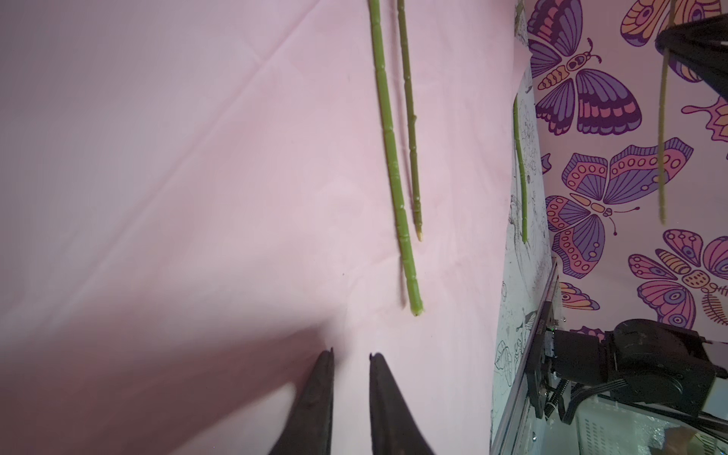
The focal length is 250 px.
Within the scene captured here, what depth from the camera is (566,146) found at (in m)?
0.568

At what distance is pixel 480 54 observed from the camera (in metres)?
0.238

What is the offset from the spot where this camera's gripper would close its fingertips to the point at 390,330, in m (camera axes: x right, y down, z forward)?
(0.020, -0.002, 0.029)

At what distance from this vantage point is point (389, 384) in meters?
0.075

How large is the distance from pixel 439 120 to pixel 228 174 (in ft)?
0.465

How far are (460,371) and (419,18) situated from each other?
215 millimetres

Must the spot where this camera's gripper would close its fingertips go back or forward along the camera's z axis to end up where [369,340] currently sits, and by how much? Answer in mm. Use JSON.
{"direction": "forward", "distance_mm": 19}

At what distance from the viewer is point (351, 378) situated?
0.105 meters

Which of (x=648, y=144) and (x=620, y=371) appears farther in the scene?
(x=648, y=144)

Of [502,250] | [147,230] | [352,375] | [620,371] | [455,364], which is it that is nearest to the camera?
[147,230]

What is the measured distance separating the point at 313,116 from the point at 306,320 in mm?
70

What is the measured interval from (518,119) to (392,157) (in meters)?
0.392

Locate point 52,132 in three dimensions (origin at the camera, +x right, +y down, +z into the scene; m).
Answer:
(-0.059, -0.017, 0.051)

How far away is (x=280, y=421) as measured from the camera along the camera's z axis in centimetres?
8.4

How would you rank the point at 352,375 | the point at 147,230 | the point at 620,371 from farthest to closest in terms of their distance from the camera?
the point at 620,371, the point at 352,375, the point at 147,230

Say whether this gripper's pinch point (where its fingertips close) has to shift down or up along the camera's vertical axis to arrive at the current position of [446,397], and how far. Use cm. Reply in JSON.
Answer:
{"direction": "down", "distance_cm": 4.9}

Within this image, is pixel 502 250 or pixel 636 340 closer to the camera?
pixel 502 250

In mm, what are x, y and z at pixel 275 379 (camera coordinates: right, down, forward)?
(-24, 48, 83)

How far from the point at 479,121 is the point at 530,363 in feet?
0.972

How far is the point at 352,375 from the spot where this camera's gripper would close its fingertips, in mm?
15

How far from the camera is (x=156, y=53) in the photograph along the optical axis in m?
0.063

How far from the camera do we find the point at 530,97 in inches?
20.41

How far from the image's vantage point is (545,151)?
0.594 metres

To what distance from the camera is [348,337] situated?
10.6 centimetres

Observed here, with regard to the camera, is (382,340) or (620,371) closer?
(382,340)

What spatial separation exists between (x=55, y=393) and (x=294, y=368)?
0.056 metres

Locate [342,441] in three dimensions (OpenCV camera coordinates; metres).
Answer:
(-0.003, 0.081, 0.101)
